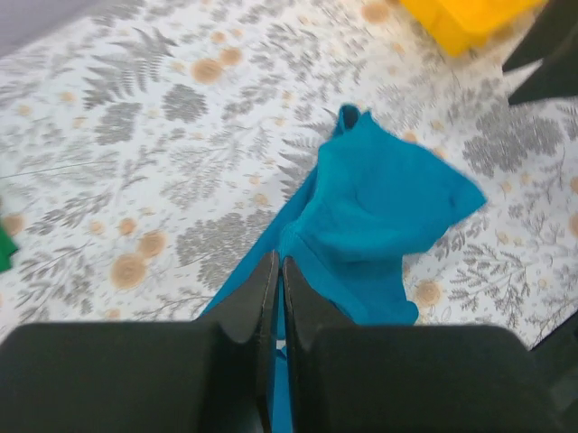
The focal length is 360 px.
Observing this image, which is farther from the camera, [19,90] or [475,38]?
[19,90]

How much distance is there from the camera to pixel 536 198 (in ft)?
1.46

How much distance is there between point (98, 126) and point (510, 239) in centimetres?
54.4

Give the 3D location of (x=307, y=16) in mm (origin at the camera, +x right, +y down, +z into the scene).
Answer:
(37, -297, 514)

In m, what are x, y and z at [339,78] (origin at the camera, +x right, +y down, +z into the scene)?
(0.079, -0.194, 0.487)

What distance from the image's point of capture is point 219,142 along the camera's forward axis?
46.0 centimetres

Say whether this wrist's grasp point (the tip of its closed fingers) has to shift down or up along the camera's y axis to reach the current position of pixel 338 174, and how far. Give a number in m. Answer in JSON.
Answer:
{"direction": "up", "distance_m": 0.069}

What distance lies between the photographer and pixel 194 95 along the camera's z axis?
47.8cm

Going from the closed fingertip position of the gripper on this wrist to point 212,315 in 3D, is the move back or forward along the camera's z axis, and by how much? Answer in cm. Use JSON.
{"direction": "back", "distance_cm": 6.5}

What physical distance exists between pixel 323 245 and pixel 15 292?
0.36m

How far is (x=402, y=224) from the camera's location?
1.283 feet

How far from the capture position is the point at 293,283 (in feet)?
0.35

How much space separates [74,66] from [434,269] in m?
0.55

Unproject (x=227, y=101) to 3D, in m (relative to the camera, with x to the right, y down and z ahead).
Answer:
(-0.074, -0.159, 0.476)

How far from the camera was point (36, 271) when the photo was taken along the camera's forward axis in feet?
1.36

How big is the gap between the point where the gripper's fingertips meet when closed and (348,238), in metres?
0.24

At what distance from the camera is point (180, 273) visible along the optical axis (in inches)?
16.36

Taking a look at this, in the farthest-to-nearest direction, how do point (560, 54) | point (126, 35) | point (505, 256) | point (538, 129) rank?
point (126, 35) → point (538, 129) → point (505, 256) → point (560, 54)

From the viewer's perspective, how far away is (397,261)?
407mm

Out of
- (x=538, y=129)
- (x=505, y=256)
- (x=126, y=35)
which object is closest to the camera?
(x=505, y=256)

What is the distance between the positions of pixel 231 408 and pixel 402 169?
395 millimetres

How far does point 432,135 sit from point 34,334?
501 millimetres

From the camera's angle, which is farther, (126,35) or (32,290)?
(126,35)

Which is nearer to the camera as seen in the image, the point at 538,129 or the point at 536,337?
the point at 536,337

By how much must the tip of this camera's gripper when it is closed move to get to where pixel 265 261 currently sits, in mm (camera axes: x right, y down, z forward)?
(-5, -2, -15)

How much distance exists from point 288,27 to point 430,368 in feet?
1.84

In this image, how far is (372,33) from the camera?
507 millimetres
